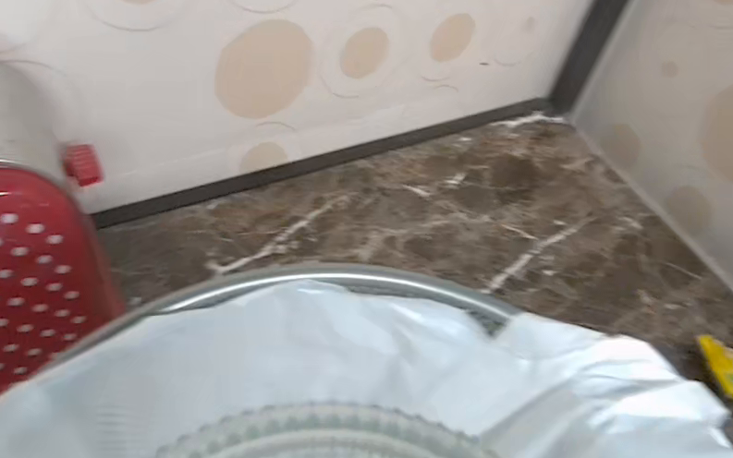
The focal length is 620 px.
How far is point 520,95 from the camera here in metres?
0.833

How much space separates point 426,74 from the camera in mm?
718

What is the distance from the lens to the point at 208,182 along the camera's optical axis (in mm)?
644

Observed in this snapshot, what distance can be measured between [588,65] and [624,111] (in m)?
0.071

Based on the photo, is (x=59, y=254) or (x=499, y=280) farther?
(x=499, y=280)

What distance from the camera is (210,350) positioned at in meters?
0.212

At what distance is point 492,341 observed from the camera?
227 mm

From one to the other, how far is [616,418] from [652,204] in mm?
585

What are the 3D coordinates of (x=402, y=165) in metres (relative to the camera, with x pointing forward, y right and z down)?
(0.693, 0.037, -0.066)

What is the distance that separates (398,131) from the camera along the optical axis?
747 millimetres

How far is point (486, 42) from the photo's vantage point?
0.729m

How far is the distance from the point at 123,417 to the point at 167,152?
44.3 cm

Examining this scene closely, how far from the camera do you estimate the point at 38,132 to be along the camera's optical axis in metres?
0.408

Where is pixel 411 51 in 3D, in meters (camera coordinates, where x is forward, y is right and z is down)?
(0.678, 0.047, -0.182)

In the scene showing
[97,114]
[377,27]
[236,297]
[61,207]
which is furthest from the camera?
[377,27]

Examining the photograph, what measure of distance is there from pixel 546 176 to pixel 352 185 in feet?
0.755

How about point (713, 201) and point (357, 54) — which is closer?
point (357, 54)

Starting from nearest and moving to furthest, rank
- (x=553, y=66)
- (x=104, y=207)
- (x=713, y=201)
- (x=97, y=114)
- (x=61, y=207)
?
(x=61, y=207), (x=97, y=114), (x=104, y=207), (x=713, y=201), (x=553, y=66)

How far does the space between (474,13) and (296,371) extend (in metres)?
0.540

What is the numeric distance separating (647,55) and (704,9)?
0.081 meters

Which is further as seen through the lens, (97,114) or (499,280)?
(499,280)

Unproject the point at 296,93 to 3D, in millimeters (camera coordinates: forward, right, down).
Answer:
(640, -76, -132)

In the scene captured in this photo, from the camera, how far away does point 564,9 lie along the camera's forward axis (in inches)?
29.85
